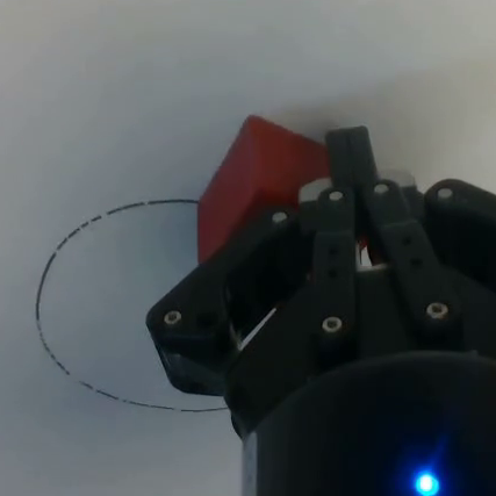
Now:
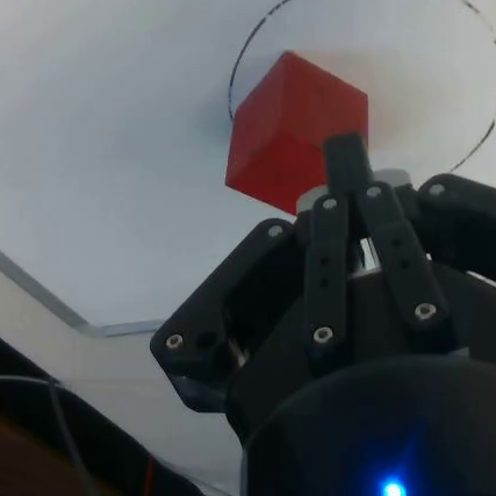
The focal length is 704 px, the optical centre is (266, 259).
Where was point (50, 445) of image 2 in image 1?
out of view
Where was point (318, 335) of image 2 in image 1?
moved
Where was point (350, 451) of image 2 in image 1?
on the gripper
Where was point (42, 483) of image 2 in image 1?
out of view
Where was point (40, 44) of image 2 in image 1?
out of view
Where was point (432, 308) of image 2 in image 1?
moved
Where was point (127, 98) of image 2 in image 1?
out of view
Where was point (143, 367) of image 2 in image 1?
out of view
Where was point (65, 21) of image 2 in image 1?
out of view
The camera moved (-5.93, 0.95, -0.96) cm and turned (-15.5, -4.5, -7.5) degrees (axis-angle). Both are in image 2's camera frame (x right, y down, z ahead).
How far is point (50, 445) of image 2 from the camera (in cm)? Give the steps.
In image 1: out of view, so can't triangulate
Depth ≈ 104.7 cm
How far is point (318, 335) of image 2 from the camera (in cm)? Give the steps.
In image 1: it moved, so can't triangulate
Depth ≈ 13.7 cm
